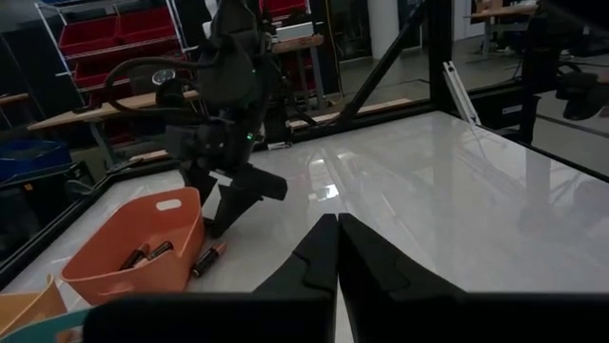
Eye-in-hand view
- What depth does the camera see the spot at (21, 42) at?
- Roughly 129.4 inches
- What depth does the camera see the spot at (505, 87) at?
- Roughly 27.1 inches
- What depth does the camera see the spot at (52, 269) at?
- Roughly 15.6 inches
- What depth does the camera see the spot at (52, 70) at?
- Roughly 133.0 inches
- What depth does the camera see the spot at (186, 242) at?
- Roughly 12.9 inches
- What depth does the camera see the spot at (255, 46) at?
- Roughly 14.4 inches
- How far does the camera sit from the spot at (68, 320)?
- Roughly 8.9 inches
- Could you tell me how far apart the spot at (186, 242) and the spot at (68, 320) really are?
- Roughly 4.7 inches
